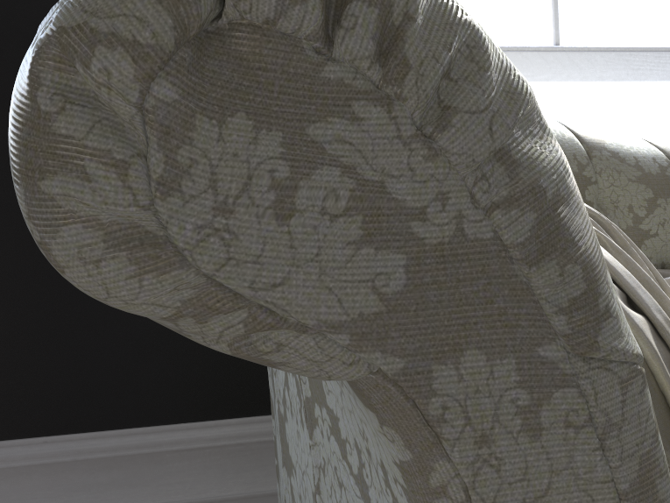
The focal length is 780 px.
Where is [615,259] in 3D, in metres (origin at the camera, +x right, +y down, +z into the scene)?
(0.39, 0.01, 1.10)

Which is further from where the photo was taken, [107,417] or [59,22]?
[107,417]

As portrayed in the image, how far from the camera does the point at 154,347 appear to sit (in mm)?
1959

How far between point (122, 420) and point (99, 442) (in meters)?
0.08

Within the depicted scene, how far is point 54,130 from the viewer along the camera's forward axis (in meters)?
0.34

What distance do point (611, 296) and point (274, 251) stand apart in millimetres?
188

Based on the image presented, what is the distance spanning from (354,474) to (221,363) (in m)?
1.51

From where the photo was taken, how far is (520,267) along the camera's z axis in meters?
0.39

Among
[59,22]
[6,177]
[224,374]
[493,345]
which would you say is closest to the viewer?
[59,22]

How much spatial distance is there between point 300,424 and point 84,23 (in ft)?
1.47

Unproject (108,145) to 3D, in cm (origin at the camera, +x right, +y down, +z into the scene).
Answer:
(-10, -5, 34)

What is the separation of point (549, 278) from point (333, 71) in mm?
146

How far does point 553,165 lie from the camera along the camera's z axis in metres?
0.41

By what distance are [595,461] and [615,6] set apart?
2.13 m

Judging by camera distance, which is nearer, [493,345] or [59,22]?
[59,22]

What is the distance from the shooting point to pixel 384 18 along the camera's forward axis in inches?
14.5

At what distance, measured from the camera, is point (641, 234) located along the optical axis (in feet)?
4.85

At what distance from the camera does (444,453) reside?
1.26 ft

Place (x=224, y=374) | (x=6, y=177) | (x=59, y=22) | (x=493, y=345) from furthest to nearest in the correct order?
1. (x=224, y=374)
2. (x=6, y=177)
3. (x=493, y=345)
4. (x=59, y=22)

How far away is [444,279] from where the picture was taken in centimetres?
38

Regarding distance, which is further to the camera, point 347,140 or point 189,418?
point 189,418

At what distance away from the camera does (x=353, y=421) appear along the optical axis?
0.50 meters

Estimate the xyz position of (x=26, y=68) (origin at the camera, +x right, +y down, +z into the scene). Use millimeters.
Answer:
(-143, -85, 354)
